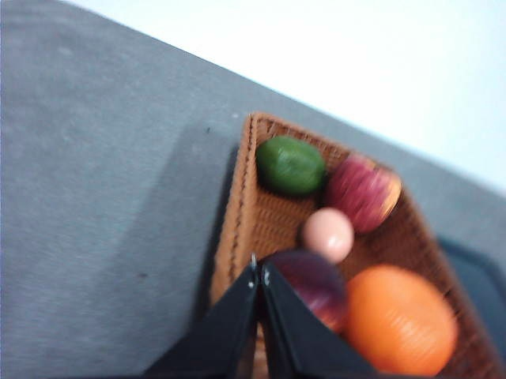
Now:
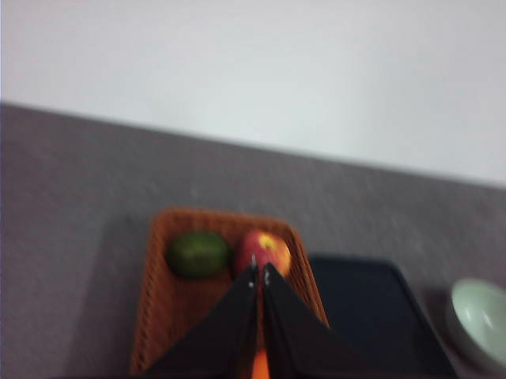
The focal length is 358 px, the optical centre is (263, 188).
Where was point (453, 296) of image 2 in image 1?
out of view
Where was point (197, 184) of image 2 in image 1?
hidden
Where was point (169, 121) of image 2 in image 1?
[252, 69]
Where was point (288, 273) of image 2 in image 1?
[390, 213]
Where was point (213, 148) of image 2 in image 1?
[291, 107]
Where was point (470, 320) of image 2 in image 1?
out of view
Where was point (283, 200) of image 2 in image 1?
hidden
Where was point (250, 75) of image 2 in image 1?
[349, 34]
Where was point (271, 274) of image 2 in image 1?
on the gripper
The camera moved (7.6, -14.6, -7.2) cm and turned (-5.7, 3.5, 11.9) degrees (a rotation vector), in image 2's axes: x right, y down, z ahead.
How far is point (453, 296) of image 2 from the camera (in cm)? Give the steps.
Same point in image 1: out of view, so can't triangulate
Estimated depth ~ 52.2 cm
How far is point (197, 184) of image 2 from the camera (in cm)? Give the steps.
Same point in image 1: hidden, so can't triangulate
Estimated depth ~ 62.9 cm
